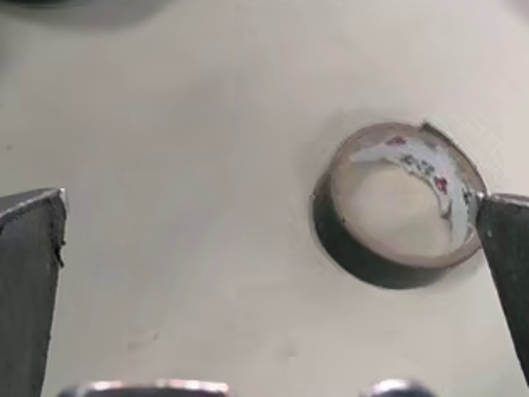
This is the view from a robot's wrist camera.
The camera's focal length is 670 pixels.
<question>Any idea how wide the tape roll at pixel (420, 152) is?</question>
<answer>My estimate is 4.8 cm.</answer>
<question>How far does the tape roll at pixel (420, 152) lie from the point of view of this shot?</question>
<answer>It's roughly 20.8 cm from the lens.</answer>
